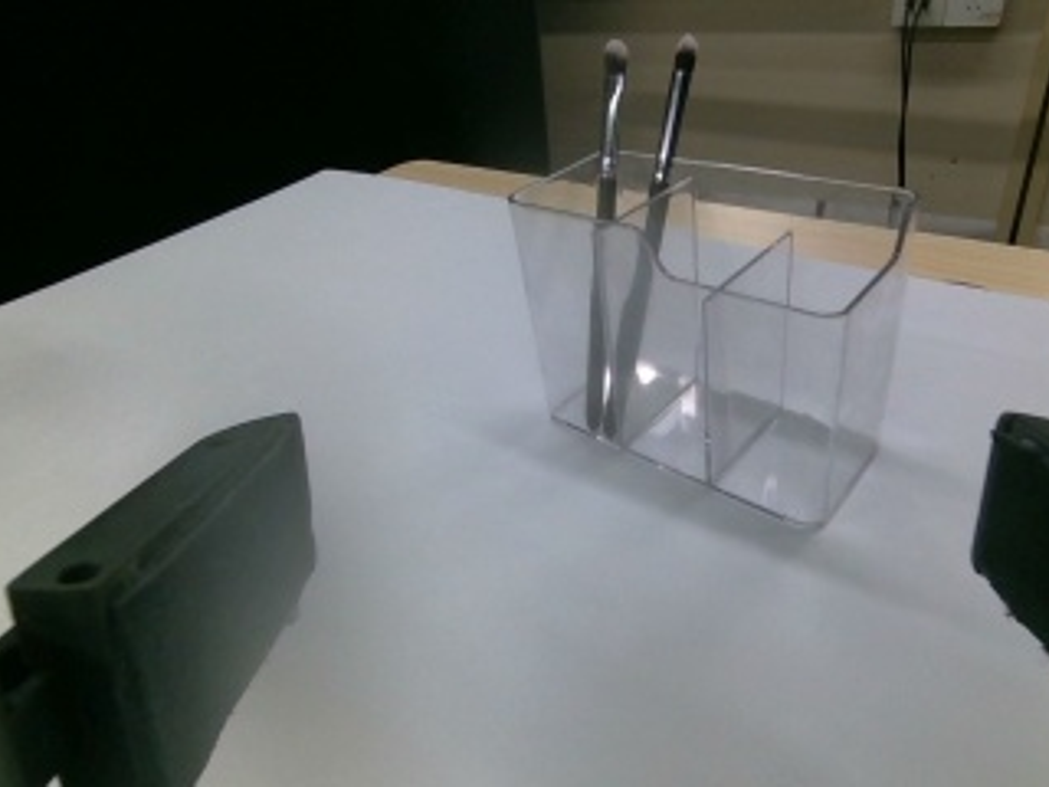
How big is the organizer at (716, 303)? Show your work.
Real size ~ 13.0 cm
Opposite edges: (533, 312), (890, 363)
Size in pixels = sqrt((890 - 533)**2 + (363 - 312)**2) = 361 px
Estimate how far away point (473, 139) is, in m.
1.268
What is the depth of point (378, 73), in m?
1.058
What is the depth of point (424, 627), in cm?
23.1
